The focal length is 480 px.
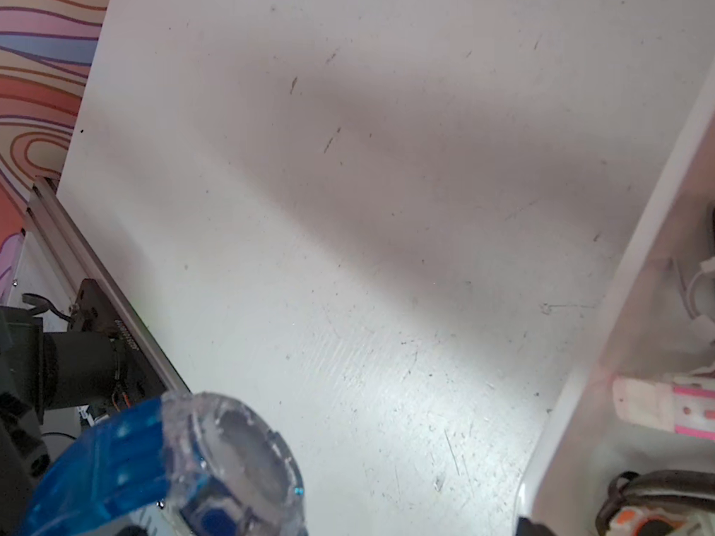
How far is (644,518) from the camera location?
0.178 m

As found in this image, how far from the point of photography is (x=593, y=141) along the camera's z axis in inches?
8.61

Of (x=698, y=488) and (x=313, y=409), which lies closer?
(x=698, y=488)

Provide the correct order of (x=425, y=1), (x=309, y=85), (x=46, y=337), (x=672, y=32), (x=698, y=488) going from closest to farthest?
(x=698, y=488), (x=672, y=32), (x=425, y=1), (x=309, y=85), (x=46, y=337)

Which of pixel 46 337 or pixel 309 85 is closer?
pixel 309 85

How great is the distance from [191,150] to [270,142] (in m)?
0.099

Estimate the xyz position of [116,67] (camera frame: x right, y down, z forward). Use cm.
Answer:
(-25.7, -19.8, 49.8)

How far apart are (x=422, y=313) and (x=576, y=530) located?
0.115 m

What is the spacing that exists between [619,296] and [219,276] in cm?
28.1

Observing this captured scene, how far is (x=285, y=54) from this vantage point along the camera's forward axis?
34.4 centimetres

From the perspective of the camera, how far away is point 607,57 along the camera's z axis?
0.717 feet

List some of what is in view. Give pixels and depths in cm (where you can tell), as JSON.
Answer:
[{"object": "watch", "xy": [224, 482]}, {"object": "storage box", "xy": [637, 269], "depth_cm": 16.8}]

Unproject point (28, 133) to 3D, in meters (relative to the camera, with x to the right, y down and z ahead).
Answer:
(-0.401, -0.153, 0.565)

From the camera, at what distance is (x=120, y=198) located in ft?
1.539

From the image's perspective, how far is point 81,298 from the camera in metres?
0.476

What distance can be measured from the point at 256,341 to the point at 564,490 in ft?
0.714

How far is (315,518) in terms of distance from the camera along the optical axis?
0.293 m

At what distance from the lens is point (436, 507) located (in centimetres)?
24.7
